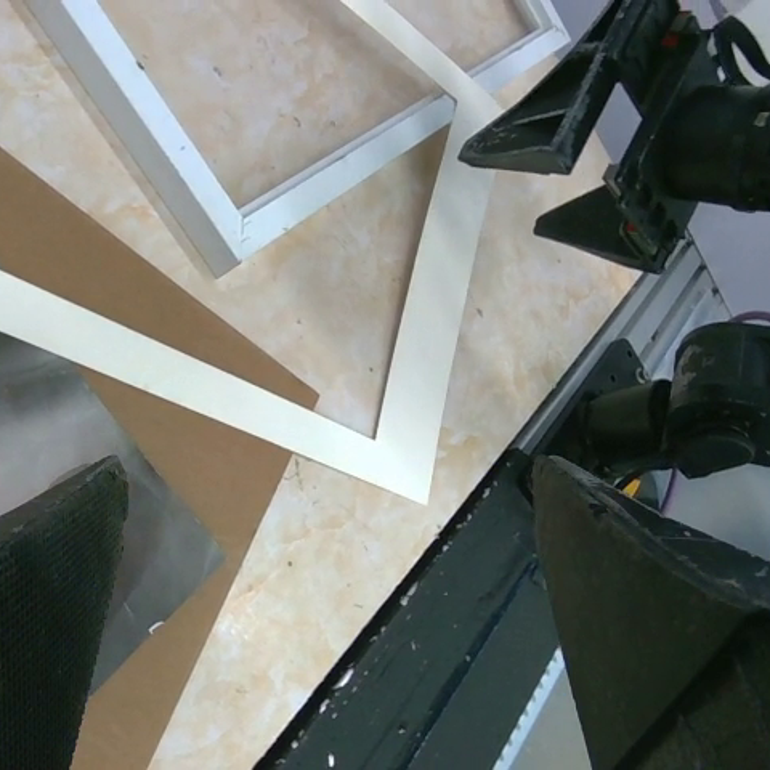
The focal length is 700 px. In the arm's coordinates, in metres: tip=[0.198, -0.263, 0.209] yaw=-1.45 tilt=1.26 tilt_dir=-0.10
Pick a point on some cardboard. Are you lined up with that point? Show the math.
Cardboard: pixel (52, 247)
Spot straight below the gripper: (75, 543)
Offset right in the picture ≈ -0.028 m
Offset up in the picture ≈ 0.132 m
Picture right, in the arm's axes = (cos(yaw), sin(yaw)) = (cos(-1.45), sin(-1.45)) = (0.121, -0.993)
Picture up, in the arm's axes = (-sin(yaw), cos(yaw)) = (0.993, 0.121)
Move = offset right * picture right + offset up * picture up = -0.028 * (0.121, -0.993) + 0.132 * (0.993, 0.121) = (0.128, 0.044) m
New position = tip + move = (0.198, -0.263) + (0.128, 0.044) = (0.326, -0.219) m
Distance to move = sqrt(0.128^2 + 0.044^2) = 0.135 m
Lined up (within 0.02 m)? 0.135 >= 0.02, so no
